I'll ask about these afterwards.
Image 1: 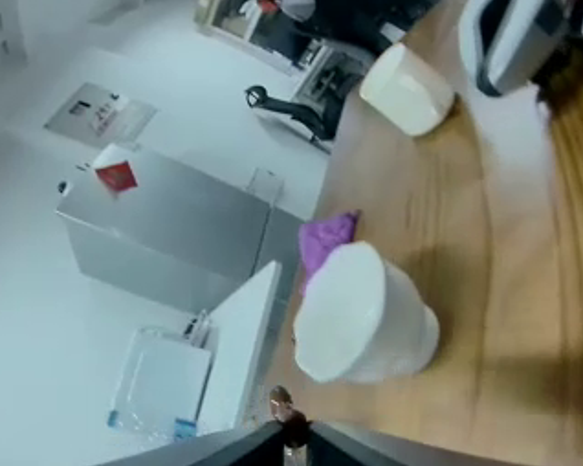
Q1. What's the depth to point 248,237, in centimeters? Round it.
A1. 129cm.

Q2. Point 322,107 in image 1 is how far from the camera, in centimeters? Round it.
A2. 243cm.

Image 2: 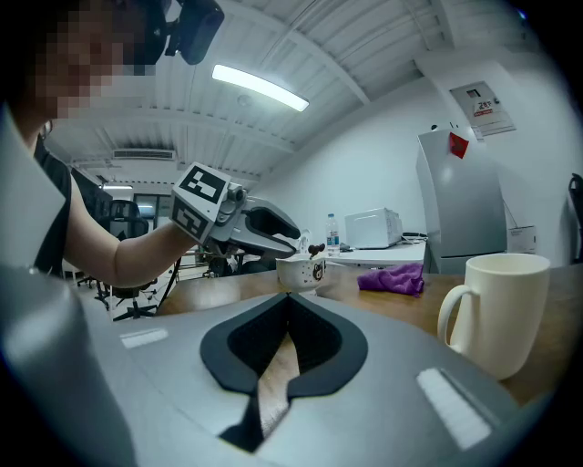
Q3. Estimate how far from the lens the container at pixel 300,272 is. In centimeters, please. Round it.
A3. 30cm.

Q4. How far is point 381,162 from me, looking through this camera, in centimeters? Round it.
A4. 142cm.

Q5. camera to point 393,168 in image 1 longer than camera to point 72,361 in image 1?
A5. No.

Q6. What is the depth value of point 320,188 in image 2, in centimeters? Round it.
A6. 225cm.

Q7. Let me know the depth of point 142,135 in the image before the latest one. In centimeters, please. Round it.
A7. 177cm.

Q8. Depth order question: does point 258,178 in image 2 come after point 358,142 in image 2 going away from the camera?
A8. Yes.

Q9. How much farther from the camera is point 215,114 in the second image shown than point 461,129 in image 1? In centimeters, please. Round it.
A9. 148cm.

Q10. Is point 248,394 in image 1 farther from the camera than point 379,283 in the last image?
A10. Yes.

